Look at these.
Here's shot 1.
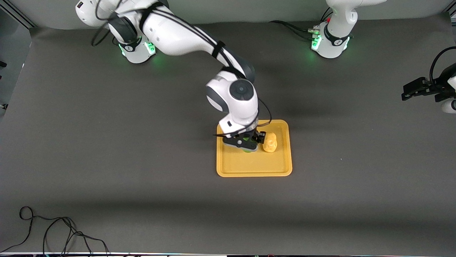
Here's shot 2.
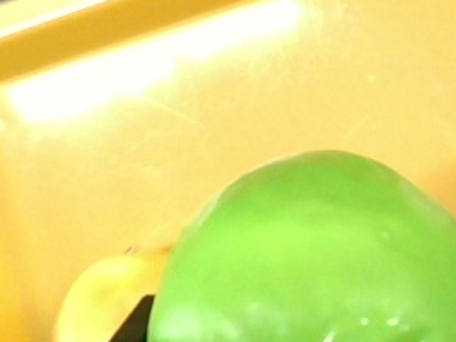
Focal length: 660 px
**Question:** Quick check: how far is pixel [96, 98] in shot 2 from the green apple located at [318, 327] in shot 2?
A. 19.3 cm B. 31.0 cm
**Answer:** A. 19.3 cm

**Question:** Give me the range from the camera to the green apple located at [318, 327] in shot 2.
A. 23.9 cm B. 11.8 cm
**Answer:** B. 11.8 cm

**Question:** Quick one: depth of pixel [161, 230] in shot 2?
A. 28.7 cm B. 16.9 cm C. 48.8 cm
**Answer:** A. 28.7 cm

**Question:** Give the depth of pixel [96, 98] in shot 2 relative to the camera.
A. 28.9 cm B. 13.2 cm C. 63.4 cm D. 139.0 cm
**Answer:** A. 28.9 cm

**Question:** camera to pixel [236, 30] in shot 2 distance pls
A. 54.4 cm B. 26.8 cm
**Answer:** B. 26.8 cm

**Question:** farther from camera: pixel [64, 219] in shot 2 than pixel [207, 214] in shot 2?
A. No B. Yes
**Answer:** B. Yes

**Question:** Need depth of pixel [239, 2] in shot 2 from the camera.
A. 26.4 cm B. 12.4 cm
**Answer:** A. 26.4 cm

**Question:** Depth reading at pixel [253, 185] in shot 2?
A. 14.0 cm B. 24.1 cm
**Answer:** A. 14.0 cm

